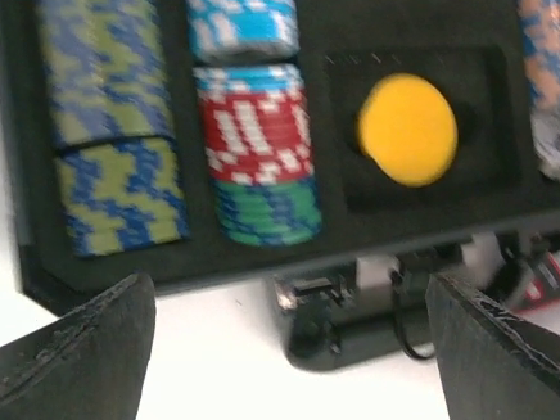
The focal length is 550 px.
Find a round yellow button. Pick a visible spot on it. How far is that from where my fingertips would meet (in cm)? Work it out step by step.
Where the fingertips would meet: at (291, 284), depth ≈ 14.9 cm
Round yellow button: at (405, 117), depth ≈ 25.0 cm
Forward = object depth - fingertip depth = 25.0 - 14.9 = 10.1 cm
Right of the fingertips ≈ 5.0 cm
Down from the fingertips ≈ -6.4 cm
Distance = sqrt(forward^2 + right^2 + down^2) = sqrt(10.1^2 + 5.0^2 + (-6.4)^2) = 13.0 cm
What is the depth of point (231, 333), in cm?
25.6
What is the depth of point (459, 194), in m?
0.250
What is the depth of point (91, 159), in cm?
17.8
